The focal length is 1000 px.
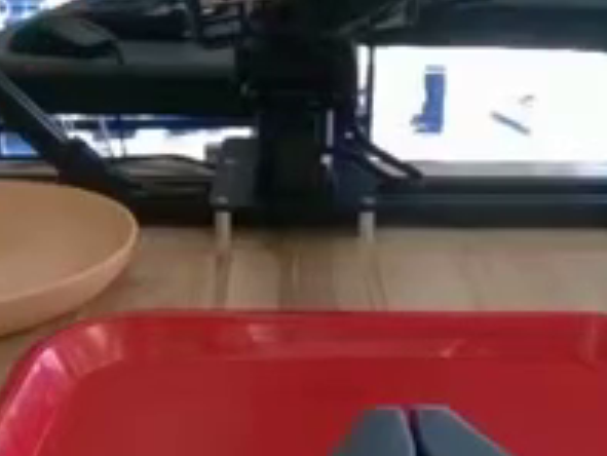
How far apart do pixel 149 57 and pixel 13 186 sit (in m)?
0.393

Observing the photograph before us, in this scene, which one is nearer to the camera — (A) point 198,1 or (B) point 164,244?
(A) point 198,1

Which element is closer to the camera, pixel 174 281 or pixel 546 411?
pixel 546 411

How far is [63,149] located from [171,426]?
0.352 meters

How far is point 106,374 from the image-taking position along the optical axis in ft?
1.697

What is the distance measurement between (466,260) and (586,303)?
98 millimetres

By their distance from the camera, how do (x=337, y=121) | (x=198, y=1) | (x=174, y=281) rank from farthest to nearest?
(x=337, y=121), (x=174, y=281), (x=198, y=1)

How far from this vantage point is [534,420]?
0.487 meters

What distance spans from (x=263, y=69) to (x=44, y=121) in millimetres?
174

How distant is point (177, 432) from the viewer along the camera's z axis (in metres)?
0.464

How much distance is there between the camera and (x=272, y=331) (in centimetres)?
54.6

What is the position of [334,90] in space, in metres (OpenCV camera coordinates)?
(0.022, -0.098, 0.731)

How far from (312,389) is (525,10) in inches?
26.94

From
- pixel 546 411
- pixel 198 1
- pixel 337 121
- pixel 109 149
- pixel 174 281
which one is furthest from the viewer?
pixel 109 149

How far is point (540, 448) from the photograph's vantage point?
1.514ft

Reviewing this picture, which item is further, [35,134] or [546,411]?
[35,134]

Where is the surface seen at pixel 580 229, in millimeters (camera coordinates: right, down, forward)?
(211, 2, 764)

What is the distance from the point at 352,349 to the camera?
54.6 centimetres

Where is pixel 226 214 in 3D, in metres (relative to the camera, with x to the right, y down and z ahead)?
(-0.056, -0.009, 0.738)

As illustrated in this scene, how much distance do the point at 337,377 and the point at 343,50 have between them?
27.2 cm

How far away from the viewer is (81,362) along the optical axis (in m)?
0.512

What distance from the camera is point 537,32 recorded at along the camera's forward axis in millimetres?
1086

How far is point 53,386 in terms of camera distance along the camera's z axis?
19.17 inches
